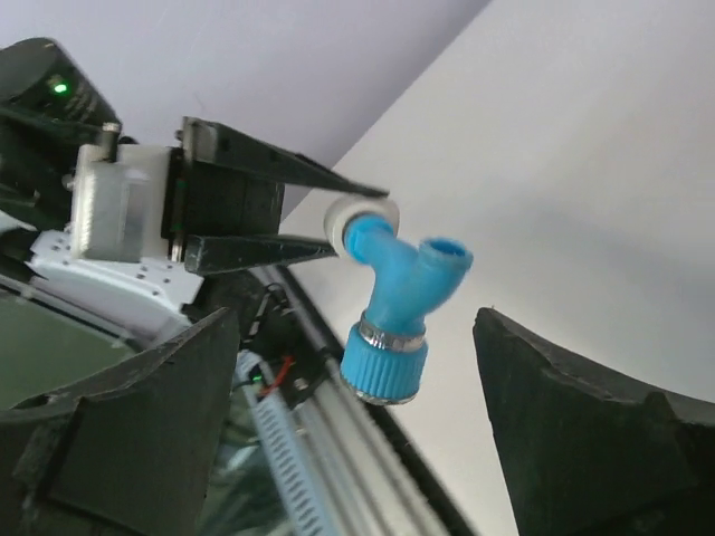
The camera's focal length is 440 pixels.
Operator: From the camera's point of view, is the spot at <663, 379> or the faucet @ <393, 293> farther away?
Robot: the spot at <663, 379>
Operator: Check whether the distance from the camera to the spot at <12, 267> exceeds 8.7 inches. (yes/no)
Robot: yes
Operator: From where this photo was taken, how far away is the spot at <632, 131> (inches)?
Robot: 17.8 inches
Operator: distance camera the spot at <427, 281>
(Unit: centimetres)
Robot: 16.6 centimetres
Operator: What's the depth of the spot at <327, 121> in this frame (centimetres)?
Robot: 80.2 centimetres
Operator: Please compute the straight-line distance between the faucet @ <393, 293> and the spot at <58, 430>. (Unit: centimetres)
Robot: 13.4 centimetres
